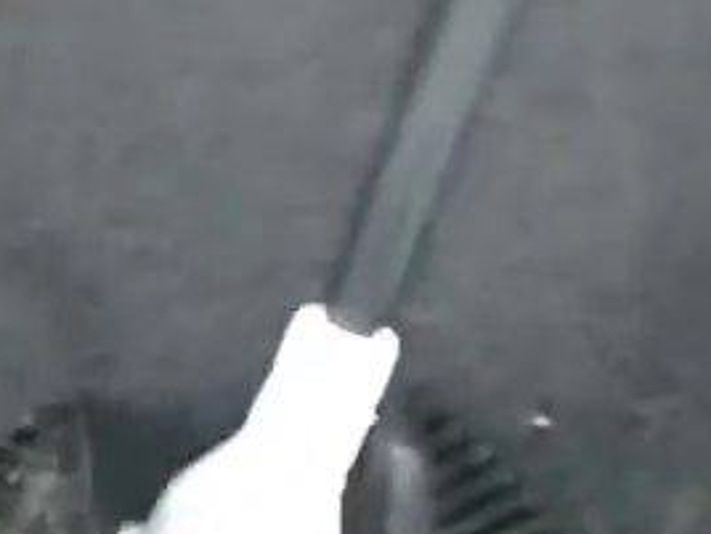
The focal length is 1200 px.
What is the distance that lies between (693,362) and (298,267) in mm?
38

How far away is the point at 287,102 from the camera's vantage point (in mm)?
101

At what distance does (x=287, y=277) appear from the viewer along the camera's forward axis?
4.37 inches

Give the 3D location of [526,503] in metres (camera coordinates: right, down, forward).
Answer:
(0.015, 0.021, 0.108)

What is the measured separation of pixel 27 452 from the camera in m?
0.112

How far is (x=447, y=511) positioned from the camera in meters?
0.107

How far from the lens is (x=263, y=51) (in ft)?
0.321

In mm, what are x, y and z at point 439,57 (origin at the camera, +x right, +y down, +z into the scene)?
(7, -17, 99)

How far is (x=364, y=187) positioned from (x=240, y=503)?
37mm

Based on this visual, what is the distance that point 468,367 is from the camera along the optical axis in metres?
0.117

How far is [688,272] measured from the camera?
112 mm

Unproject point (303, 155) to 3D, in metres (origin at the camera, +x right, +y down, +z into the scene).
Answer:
(-0.004, -0.010, 0.104)

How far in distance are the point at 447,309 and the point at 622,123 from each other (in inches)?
0.90

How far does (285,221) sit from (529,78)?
0.024 metres

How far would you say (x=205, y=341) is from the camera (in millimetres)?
115

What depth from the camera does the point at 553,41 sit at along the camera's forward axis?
99 mm
